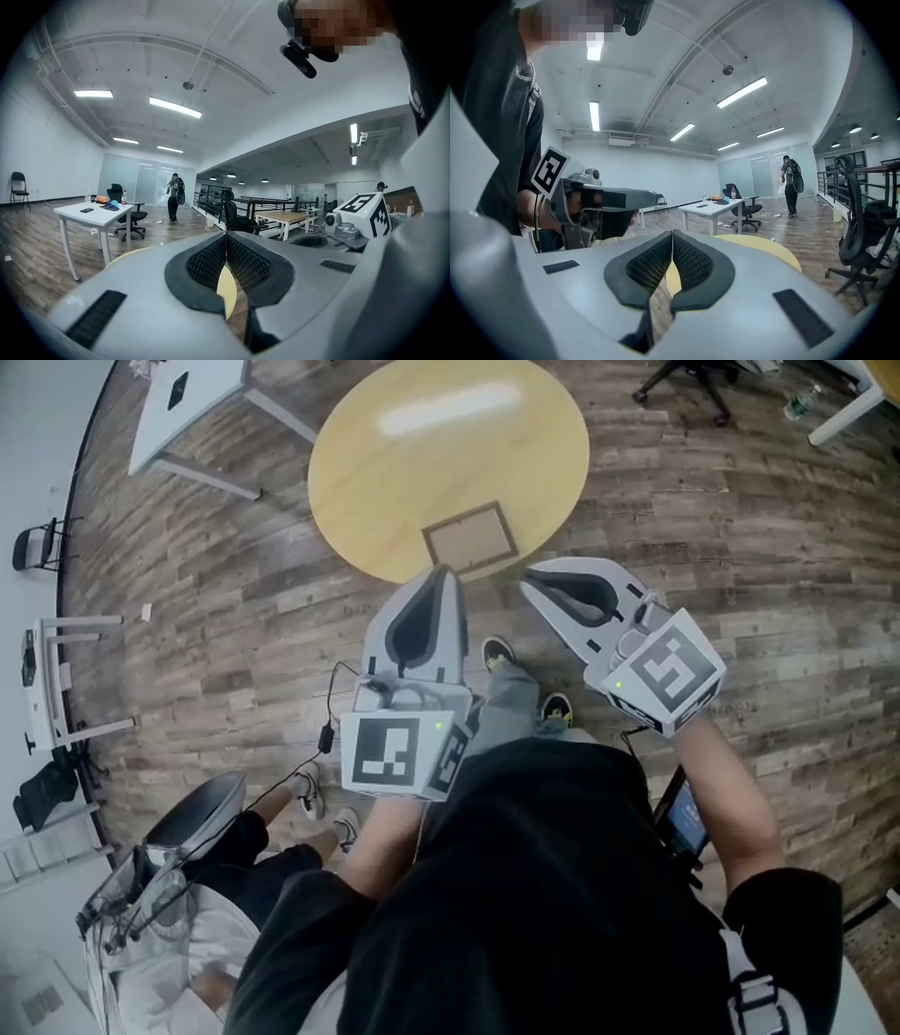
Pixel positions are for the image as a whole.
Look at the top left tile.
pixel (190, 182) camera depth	6.10 meters
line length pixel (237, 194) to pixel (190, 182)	3.06 meters
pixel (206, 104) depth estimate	2.85 meters
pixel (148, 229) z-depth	2.15 meters
